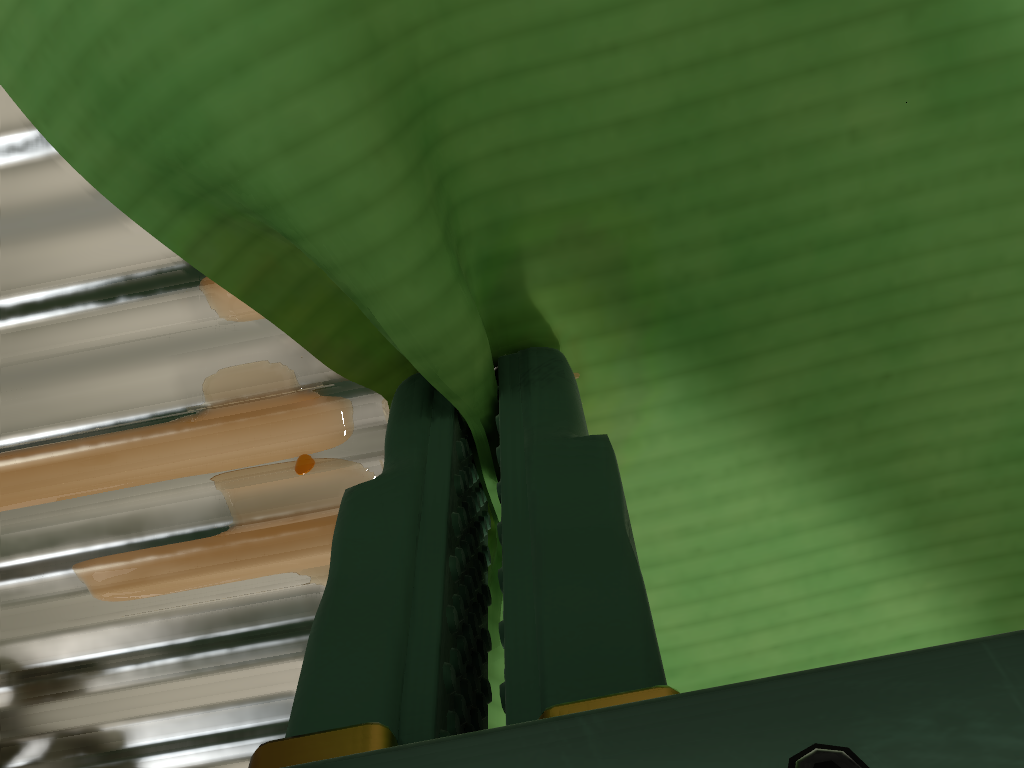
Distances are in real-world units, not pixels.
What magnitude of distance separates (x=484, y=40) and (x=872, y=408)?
0.083m

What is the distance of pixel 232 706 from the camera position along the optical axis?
0.184 metres

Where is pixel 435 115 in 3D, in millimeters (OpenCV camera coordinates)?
(-10, -35, 127)

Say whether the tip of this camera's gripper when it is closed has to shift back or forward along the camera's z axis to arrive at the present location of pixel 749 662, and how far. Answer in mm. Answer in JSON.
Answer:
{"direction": "forward", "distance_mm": 26}

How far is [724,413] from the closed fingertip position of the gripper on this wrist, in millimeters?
37

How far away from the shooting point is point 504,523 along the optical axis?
4.28 inches

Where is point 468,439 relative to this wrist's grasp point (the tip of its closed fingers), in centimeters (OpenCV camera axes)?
(-0.3, 0.3, -1.4)

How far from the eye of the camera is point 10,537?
0.542ft

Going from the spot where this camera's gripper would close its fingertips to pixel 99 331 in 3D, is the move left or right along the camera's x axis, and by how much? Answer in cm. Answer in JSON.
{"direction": "left", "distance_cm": 6.1}

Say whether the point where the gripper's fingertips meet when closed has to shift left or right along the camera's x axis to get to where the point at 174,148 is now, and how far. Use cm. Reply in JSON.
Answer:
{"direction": "left", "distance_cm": 3.8}

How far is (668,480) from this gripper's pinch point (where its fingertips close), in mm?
32

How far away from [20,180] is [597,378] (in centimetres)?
9.0

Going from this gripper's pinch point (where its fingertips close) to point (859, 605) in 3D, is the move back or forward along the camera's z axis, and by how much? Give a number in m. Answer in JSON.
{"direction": "forward", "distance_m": 0.021}

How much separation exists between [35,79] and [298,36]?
0.131 feet

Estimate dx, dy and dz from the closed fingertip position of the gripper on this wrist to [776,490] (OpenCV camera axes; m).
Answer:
(0.047, 0.013, 0.009)

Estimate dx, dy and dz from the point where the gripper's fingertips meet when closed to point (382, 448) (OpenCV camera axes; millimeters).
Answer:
(-18, 6, 7)

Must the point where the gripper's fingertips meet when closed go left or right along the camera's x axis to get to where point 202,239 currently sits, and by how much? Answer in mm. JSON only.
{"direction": "left", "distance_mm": 41}

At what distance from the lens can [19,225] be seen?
0.141m

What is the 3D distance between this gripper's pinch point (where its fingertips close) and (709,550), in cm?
4.6

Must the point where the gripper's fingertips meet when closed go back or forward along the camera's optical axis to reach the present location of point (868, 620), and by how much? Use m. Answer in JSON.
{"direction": "forward", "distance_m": 0.022}
